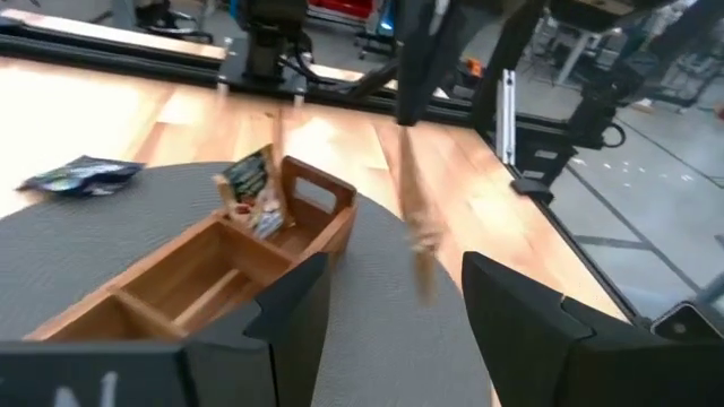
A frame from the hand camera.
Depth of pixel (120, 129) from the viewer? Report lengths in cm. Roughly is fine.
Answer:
approximately 39 centimeters
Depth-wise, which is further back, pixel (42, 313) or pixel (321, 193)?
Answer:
pixel (321, 193)
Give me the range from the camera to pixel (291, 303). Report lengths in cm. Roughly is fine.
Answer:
approximately 7 centimeters
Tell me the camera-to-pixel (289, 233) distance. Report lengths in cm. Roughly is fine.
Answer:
approximately 32 centimeters
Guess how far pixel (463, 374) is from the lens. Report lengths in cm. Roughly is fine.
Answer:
approximately 26 centimeters
